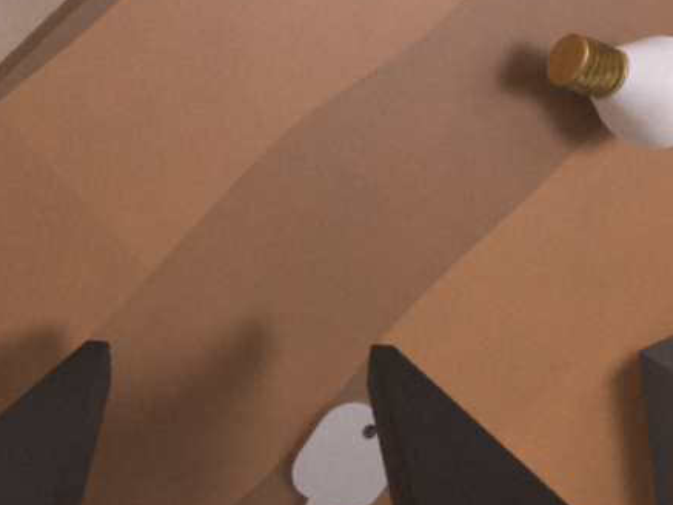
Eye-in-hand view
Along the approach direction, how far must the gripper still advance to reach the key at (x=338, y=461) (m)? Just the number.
0.02
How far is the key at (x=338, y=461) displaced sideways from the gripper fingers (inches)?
1 to the right
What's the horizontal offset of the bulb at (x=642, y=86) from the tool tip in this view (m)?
0.09 to the right
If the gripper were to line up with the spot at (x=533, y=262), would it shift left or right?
right
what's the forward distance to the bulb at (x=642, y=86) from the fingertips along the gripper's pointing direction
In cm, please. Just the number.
4
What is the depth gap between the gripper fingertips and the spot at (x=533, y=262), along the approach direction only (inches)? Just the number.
2
